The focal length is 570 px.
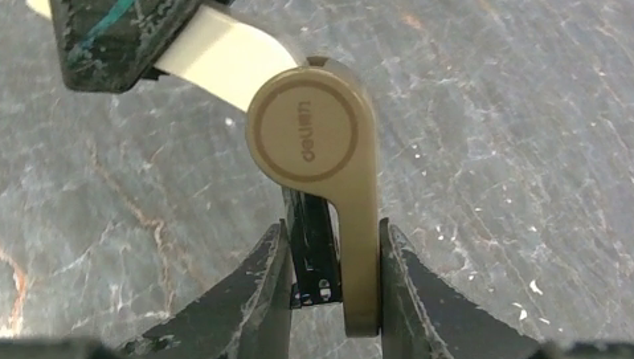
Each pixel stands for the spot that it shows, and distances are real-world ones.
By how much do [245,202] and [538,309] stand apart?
20.3 cm

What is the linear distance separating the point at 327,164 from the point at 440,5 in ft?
1.367

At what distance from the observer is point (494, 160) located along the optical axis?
421 millimetres

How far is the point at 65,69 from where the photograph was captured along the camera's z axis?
0.374ft

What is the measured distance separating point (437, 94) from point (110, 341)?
0.286 m

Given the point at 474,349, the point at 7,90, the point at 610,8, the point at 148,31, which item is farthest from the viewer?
the point at 610,8

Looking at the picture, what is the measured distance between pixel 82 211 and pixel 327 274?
0.634 ft

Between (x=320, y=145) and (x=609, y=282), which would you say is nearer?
(x=320, y=145)

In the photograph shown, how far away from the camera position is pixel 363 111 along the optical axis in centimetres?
11.3

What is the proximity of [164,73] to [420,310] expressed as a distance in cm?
7.2

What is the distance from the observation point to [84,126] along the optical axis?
1.009ft

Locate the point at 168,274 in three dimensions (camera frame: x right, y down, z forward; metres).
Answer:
(-0.073, 0.047, 0.287)

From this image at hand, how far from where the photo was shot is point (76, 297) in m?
0.265

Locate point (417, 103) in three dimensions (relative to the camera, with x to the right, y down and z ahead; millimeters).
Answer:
(74, -56, 418)

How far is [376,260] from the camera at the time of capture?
12.4cm

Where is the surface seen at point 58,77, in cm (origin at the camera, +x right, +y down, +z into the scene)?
(-14.0, -5.5, 31.6)

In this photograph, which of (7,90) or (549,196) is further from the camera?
(549,196)

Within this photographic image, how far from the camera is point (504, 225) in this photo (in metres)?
0.394

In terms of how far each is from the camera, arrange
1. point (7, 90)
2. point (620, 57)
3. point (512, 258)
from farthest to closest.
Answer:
1. point (620, 57)
2. point (512, 258)
3. point (7, 90)

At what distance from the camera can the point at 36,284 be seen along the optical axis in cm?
26.2

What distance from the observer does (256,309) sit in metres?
0.092

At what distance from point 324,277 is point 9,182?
20.9 cm

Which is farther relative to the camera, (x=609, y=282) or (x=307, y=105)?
(x=609, y=282)
